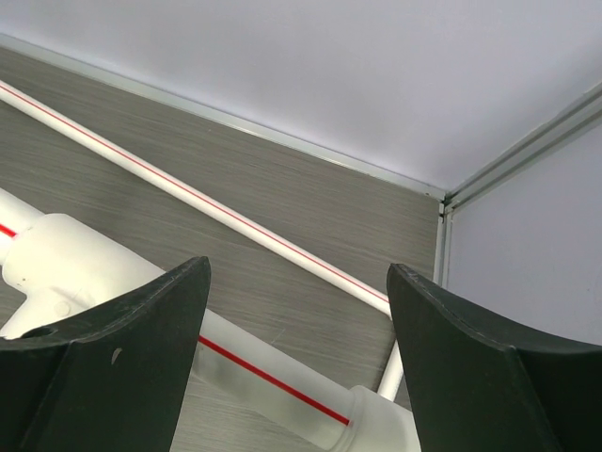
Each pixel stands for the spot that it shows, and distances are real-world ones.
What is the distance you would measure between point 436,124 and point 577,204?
8.74 inches

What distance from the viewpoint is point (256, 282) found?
21.72 inches

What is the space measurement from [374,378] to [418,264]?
20.5 centimetres

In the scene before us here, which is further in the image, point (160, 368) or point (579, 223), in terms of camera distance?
point (579, 223)

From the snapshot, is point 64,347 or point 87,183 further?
point 87,183

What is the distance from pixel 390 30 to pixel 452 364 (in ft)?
1.525

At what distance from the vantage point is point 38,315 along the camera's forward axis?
0.411 ft

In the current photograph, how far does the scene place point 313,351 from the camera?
0.536m

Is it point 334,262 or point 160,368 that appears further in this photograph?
point 334,262

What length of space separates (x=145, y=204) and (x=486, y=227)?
1.804 ft

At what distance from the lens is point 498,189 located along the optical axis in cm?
61.8

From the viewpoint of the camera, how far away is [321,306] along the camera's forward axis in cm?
56.3

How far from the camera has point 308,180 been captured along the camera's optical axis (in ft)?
2.098

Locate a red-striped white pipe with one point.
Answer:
(263, 377)

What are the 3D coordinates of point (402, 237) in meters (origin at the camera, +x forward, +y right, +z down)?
(0.645, 0.175, 0.021)

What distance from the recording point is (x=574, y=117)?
0.477 m

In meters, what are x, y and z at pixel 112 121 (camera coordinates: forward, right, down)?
(0.586, -0.305, -0.166)

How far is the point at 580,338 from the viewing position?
0.398m
